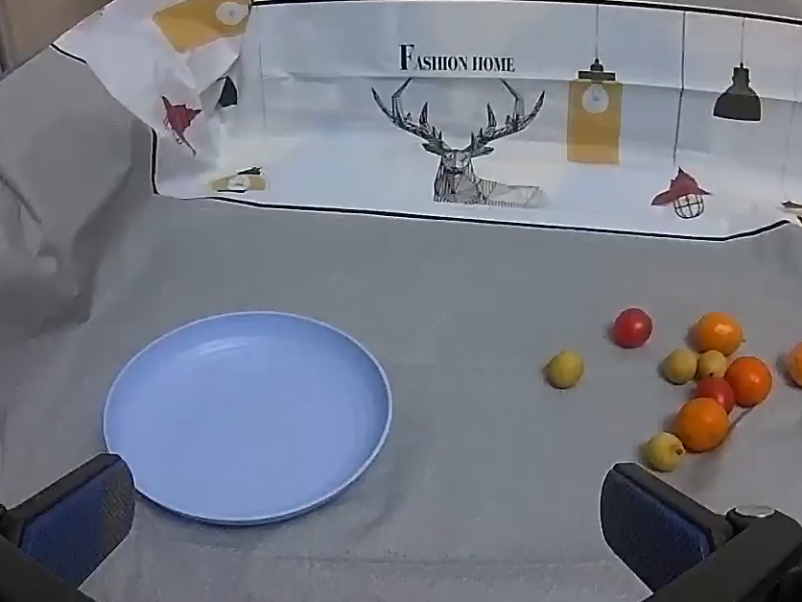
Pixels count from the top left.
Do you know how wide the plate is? roughly 19.6 centimeters
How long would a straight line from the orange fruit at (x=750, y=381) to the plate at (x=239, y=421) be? roughly 37.5 centimeters
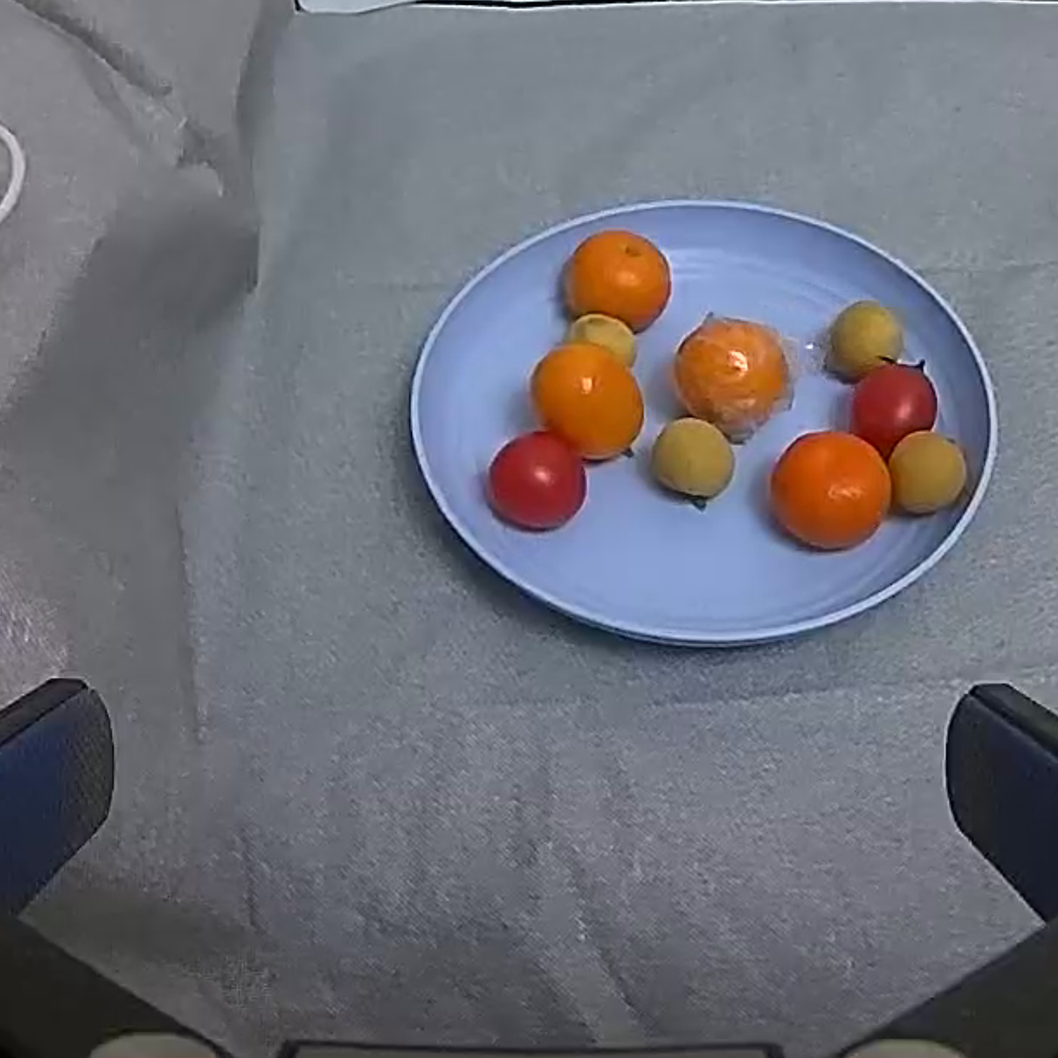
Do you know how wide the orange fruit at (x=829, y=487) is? roughly 3.8 centimeters
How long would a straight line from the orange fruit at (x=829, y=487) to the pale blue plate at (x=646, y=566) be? roughly 6.3 centimeters
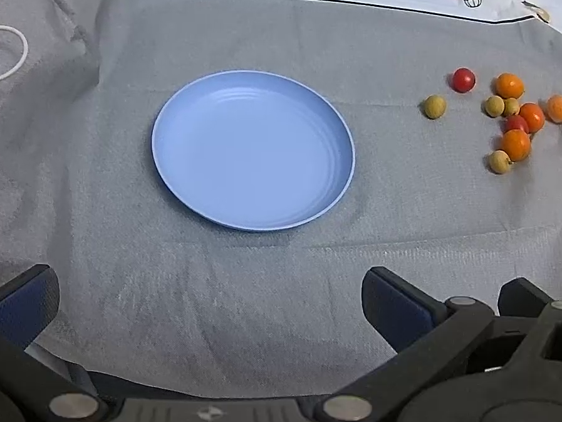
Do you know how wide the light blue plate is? roughly 19.6 centimeters
